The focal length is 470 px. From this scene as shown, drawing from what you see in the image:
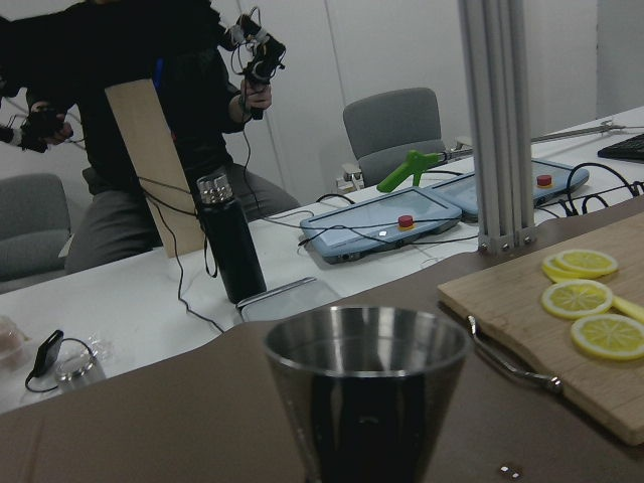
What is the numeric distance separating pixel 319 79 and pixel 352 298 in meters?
2.04

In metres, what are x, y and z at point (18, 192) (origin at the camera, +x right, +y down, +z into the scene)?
(-1.255, -0.213, 1.926)

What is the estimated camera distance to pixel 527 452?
1.063 ft

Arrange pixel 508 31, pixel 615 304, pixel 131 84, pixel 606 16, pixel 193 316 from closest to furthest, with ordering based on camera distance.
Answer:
pixel 615 304 < pixel 508 31 < pixel 193 316 < pixel 131 84 < pixel 606 16

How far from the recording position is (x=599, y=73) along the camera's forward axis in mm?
2103

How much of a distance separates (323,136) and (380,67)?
46.4cm

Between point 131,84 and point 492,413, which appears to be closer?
point 492,413

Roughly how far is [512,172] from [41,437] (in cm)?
56.4

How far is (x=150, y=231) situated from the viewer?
1320 mm

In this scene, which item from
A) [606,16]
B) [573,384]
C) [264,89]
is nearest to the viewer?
[573,384]

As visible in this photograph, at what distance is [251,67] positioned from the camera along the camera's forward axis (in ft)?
3.61

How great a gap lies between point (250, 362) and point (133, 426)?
0.12 meters

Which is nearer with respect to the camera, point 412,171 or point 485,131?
point 485,131

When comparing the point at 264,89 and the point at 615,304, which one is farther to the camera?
the point at 264,89

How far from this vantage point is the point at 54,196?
76.96 inches

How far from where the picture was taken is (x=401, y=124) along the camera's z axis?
2.13 m

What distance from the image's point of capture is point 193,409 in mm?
433

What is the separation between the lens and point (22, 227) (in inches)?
77.28

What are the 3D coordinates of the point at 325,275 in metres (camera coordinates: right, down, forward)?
(0.005, 0.057, 0.854)

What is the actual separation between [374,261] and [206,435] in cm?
52.4

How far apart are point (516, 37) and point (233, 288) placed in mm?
558

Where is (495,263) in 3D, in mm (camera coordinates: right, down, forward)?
(207, 23, 559)

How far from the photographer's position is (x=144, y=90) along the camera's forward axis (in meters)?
0.97
